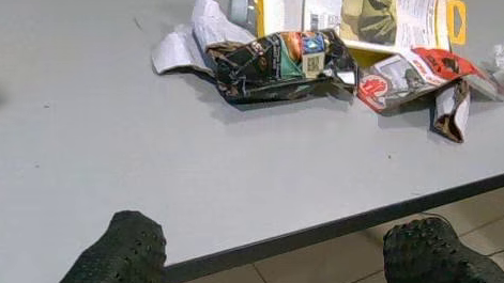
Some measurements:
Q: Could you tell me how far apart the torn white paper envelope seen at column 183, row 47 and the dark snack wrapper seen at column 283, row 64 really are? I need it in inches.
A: My estimate is 3.2 in.
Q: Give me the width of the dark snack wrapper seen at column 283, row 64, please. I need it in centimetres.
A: I'd say 4.6 cm.
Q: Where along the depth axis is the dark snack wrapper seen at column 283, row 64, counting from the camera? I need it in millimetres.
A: I'd estimate 313 mm.
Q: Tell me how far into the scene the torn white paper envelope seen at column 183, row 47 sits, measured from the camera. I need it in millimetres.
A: Maybe 339 mm.
